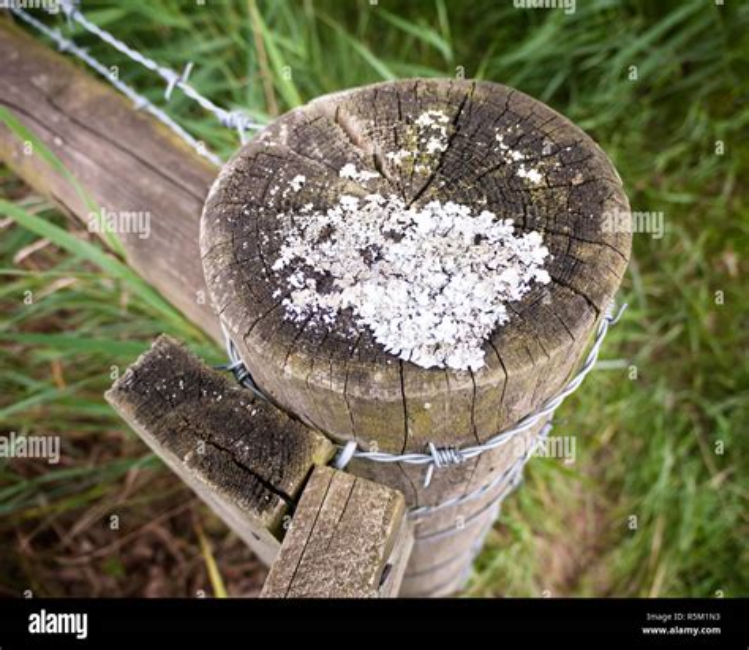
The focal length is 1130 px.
how long is the thing, the white lichen patch near (410, 274)
A rough figure will do.
Answer:
10 centimeters, roughly.
